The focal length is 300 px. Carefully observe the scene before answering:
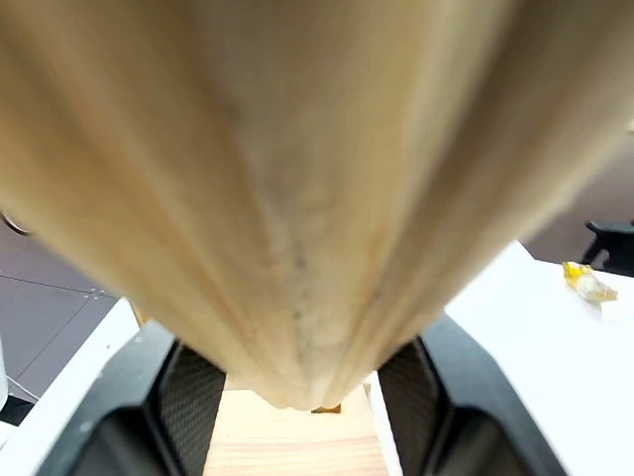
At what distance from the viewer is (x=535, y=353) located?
45.8 cm

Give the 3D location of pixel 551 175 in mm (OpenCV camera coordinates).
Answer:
(43, -14, 54)

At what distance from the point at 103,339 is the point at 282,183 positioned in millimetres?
432

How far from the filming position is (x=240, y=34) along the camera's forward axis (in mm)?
42

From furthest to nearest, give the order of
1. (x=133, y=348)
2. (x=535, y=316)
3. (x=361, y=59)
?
(x=535, y=316) → (x=133, y=348) → (x=361, y=59)

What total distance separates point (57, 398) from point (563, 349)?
68.1 centimetres

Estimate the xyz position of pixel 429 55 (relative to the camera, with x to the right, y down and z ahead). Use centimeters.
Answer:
(1.7, -2.8, 4.3)

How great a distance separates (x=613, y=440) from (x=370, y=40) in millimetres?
549

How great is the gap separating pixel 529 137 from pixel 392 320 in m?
0.041

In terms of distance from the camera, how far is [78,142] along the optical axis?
0.168 feet

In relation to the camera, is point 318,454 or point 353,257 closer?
point 353,257

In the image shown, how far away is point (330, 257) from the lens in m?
0.055

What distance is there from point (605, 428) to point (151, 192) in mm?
562

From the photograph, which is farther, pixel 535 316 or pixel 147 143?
pixel 535 316

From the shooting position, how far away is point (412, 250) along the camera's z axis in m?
0.056

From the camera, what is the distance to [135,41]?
0.046m

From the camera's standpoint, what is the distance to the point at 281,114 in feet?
0.147

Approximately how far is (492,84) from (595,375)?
0.591 m

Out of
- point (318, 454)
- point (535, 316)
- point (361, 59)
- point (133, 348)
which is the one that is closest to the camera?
point (361, 59)

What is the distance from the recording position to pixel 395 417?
73 mm

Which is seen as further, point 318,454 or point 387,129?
point 318,454

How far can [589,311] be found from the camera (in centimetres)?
55.1

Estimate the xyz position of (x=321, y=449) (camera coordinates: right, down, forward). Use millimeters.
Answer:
(9, 190, 294)
